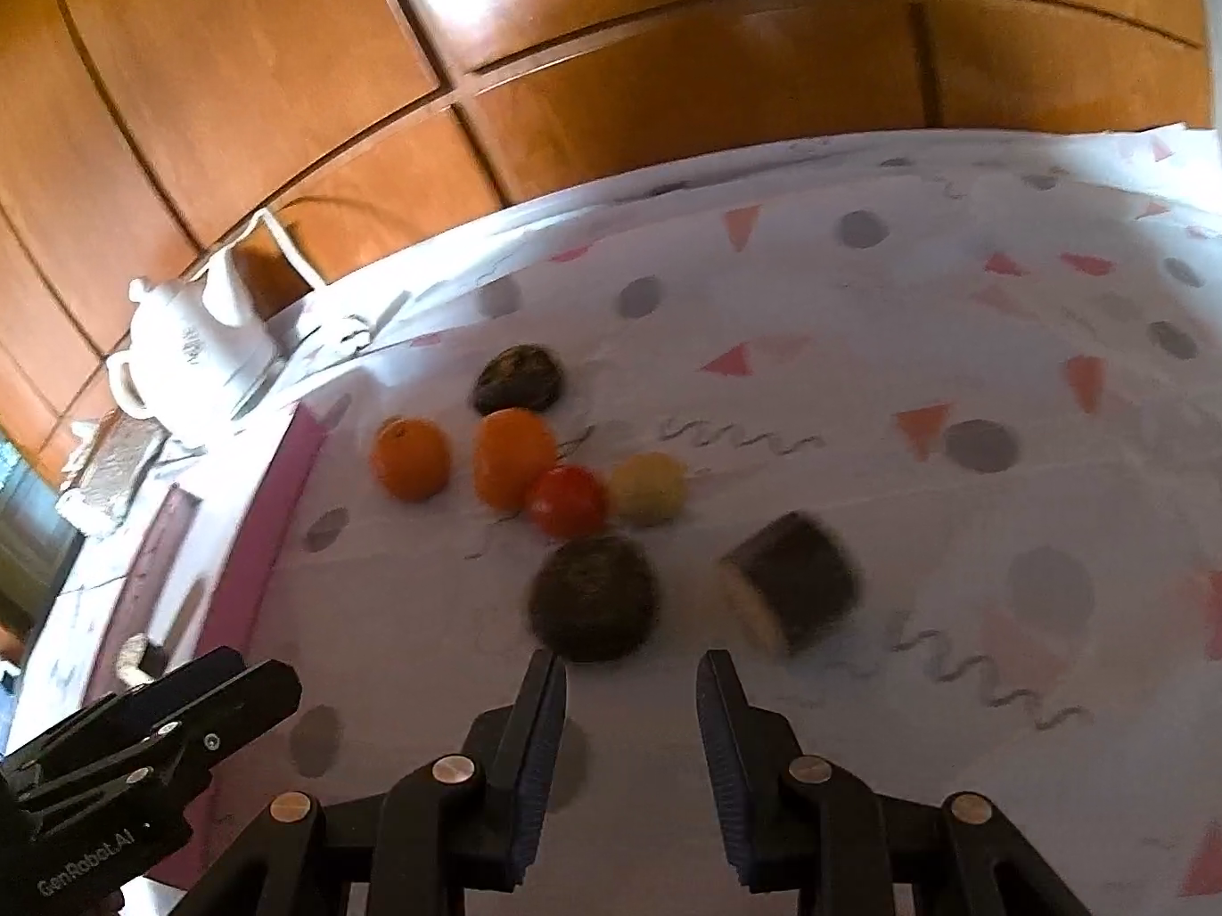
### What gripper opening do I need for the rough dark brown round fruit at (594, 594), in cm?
Approx. 4.1 centimeters.

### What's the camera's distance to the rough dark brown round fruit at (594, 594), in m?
Approx. 0.164 meters.

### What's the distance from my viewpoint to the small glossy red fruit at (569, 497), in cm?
Approx. 19.5 centimeters.

